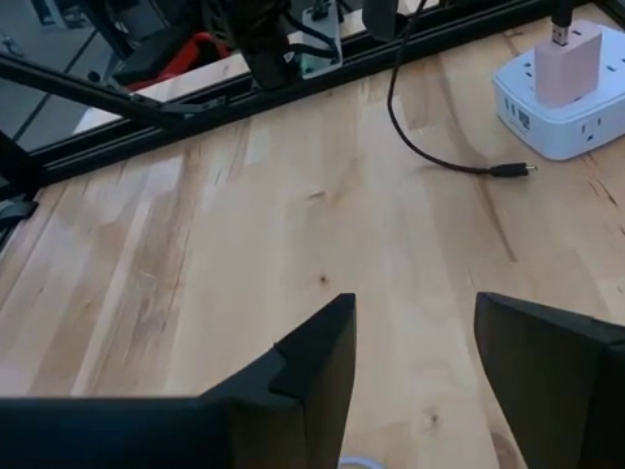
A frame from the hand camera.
**Question:** Which side, right or left, should the arm veer to avoid clipping the white power strip?
**Answer:** left

**Question:** Between the white power strip and the image centre, which has the smaller pixel x-coordinate, the object or the centre?
**Answer:** the centre

**Question:** Should the camera pan right to bring the pale adapter to the centre of the shot?
**Answer:** yes

